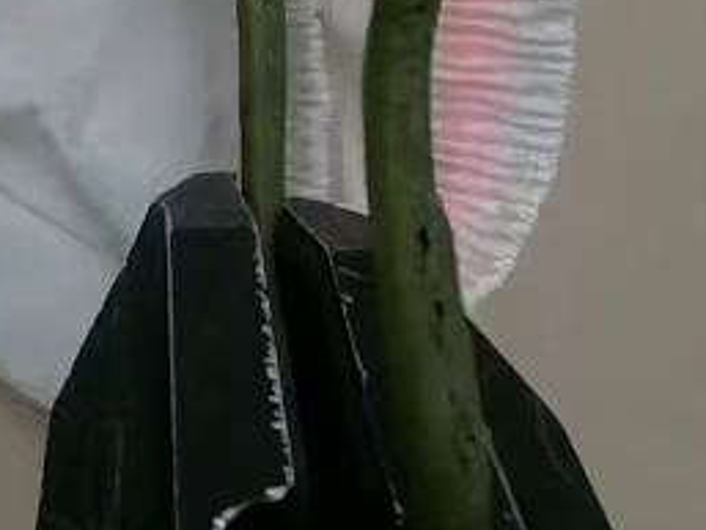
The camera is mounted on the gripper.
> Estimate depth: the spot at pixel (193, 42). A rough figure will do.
9 inches
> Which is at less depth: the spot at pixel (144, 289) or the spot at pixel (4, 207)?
the spot at pixel (144, 289)
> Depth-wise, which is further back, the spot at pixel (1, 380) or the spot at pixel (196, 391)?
the spot at pixel (1, 380)
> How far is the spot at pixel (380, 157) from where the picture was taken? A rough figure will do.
3 inches
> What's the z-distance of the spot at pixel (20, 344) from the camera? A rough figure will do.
8 inches
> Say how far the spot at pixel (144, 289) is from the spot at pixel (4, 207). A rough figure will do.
6 inches
